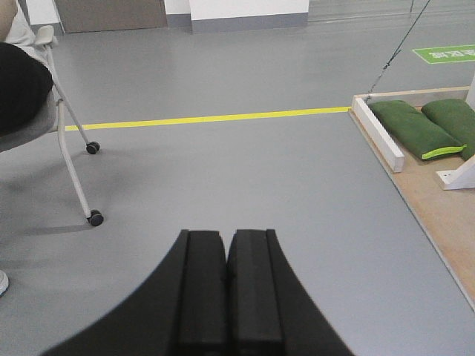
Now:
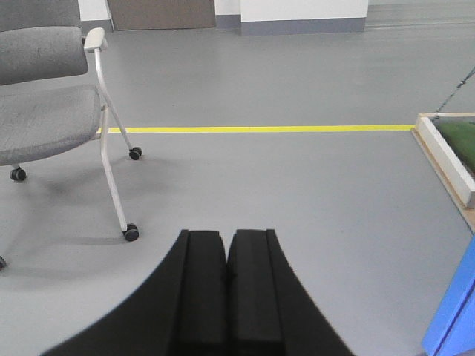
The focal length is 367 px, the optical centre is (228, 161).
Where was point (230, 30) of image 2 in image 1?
[181, 28]
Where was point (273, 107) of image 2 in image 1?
[225, 98]
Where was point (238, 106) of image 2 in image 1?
[192, 99]
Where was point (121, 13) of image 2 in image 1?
[71, 17]
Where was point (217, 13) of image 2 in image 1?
[167, 13]
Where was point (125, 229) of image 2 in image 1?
[89, 215]
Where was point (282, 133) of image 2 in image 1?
[234, 121]
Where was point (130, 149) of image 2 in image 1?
[88, 144]
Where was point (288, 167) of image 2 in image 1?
[240, 150]
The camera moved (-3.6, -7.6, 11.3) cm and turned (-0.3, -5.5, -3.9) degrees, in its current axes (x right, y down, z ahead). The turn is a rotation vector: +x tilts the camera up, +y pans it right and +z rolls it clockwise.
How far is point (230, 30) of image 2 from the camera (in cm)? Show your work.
Same point in image 1: (181, 28)
Lens distortion: small
Corrected for the turn = (181, 28) rotated by (0.3, 5.5, 3.9) degrees = (226, 25)
Shift in y = 25 - 30 = -5 px, too small to triangulate
Depth by eye ≈ 326.5 cm
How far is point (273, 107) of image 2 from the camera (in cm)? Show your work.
Same point in image 1: (225, 98)
Lens distortion: small
Corrected for the turn = (225, 98) rotated by (0.3, 5.5, 3.9) degrees = (265, 97)
Shift in y = 97 - 107 = -10 px
Pixels from centre = 97 - 161 = -64 px
Depth = (focal length * move down - pixels from centre * move ahead) / shift = (367 * (-7.6) - (-64) * 11.3) / (-10) = (-2789.2 - (-723.2)) / (-10) = -2066 / (-10) = 206.6 cm
